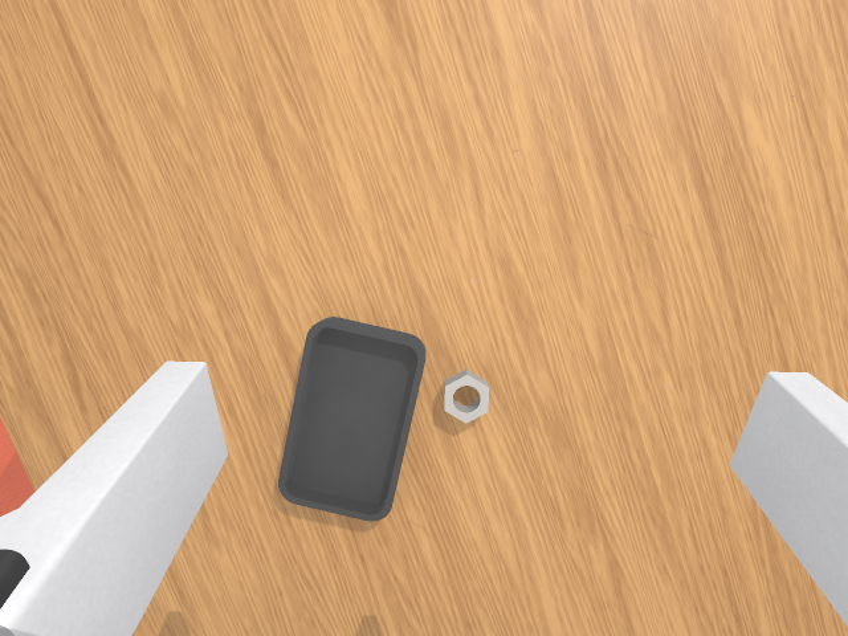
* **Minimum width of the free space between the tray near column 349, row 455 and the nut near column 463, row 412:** 1.4 centimetres
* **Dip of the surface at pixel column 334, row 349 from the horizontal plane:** 0°
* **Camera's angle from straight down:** 8°
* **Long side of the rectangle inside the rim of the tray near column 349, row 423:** 10.7 centimetres
